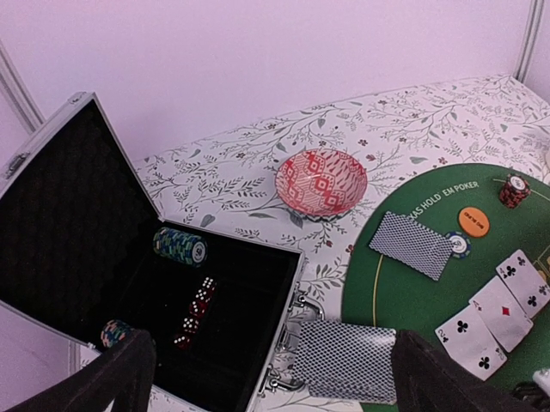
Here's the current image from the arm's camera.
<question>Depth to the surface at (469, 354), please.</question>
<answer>Approx. 23.9 cm</answer>
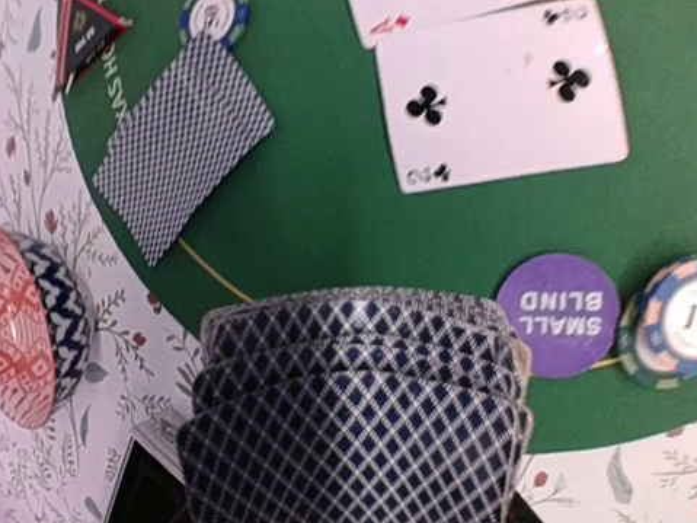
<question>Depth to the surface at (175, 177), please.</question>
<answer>Approx. 22.3 cm</answer>
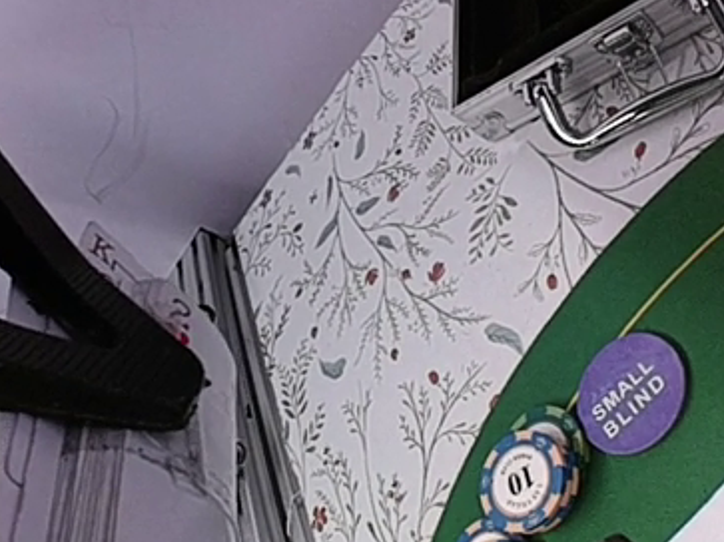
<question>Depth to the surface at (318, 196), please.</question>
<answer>Approx. 50.3 cm</answer>
